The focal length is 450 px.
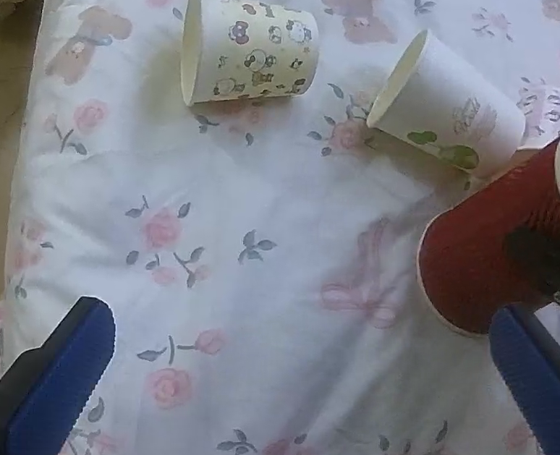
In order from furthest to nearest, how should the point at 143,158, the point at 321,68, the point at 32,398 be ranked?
the point at 321,68 > the point at 143,158 > the point at 32,398

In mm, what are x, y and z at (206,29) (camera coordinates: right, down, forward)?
(-38, -98, 205)

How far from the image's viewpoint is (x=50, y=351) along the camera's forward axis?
0.285 ft

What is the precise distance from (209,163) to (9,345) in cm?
15.3

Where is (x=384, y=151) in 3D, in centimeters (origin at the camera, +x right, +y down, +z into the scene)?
(6.4, -4.6, 26.6)

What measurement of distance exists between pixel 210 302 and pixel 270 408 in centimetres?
6.1

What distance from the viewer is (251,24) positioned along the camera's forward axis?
215mm

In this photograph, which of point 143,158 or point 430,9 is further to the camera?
point 430,9

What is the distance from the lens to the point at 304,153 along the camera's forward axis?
0.259m

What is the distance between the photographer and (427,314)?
240 mm

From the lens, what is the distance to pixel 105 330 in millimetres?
110

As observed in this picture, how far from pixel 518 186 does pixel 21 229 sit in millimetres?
252

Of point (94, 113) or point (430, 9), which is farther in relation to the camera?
point (430, 9)

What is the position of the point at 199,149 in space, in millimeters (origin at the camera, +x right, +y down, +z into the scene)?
(-46, -44, 250)

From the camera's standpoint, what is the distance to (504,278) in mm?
186

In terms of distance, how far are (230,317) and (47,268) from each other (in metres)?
0.098

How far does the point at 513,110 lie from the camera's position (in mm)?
231

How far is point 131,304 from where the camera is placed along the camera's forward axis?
21.3 cm

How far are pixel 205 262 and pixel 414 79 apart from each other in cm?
14.4

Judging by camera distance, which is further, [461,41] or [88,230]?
[461,41]

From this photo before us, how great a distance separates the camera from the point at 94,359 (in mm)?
102

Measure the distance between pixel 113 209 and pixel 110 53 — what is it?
9.9cm

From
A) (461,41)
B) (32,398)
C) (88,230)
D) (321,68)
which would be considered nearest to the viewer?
(32,398)
